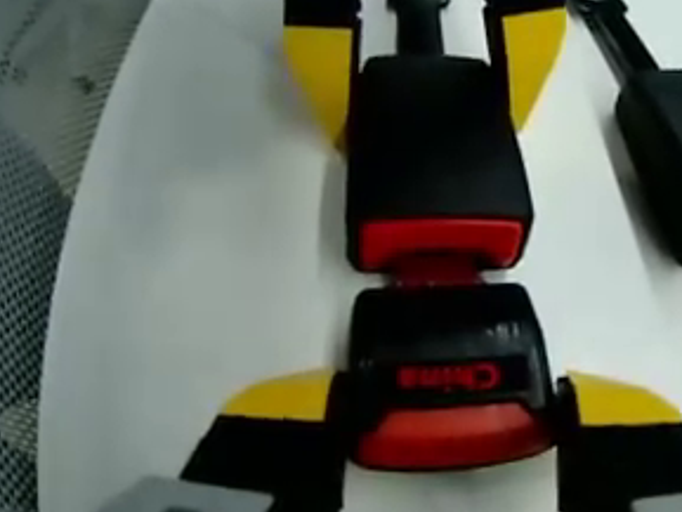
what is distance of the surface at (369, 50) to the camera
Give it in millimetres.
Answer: 188 mm
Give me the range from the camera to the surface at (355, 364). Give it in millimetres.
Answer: 119 mm
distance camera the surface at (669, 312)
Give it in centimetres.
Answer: 13.5 cm
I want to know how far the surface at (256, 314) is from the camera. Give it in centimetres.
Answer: 14.8 cm
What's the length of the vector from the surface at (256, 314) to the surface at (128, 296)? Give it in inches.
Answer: 1.7 in
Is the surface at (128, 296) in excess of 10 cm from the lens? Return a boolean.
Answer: true
